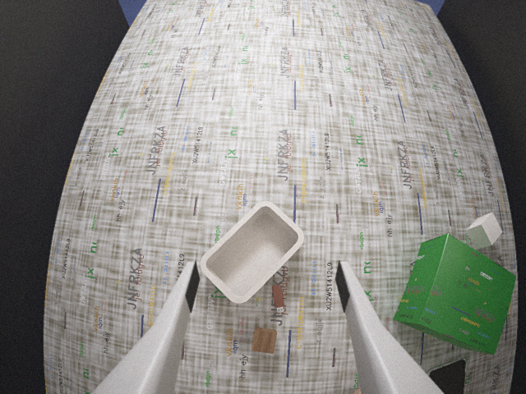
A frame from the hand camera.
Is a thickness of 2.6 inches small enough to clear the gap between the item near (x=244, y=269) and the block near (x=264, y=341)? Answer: no
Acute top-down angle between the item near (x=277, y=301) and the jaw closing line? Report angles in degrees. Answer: 81
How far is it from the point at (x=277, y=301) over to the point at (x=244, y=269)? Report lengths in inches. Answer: 2.3
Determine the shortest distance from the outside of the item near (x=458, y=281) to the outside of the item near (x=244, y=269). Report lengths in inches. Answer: 6.5
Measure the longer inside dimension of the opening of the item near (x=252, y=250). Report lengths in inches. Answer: 4.1
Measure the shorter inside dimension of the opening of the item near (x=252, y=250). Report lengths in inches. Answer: 2.3
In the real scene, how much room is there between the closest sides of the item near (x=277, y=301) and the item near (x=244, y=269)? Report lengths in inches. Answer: 0.4
